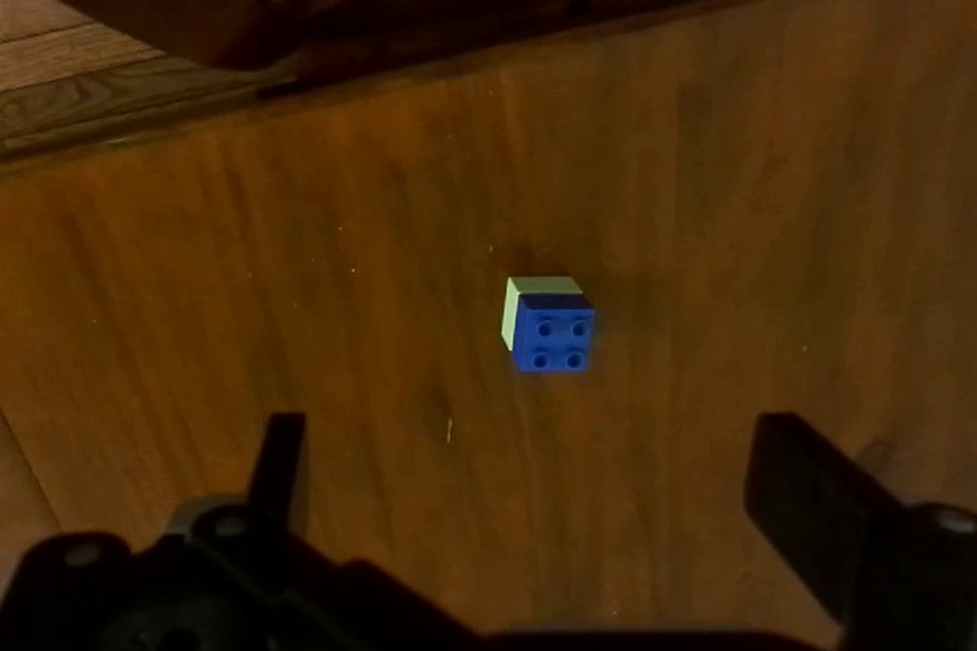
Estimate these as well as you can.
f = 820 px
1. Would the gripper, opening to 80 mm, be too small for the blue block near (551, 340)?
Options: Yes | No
No
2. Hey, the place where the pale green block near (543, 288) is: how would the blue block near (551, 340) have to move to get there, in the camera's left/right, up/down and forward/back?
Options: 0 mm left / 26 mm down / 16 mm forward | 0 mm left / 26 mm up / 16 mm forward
0 mm left / 26 mm up / 16 mm forward
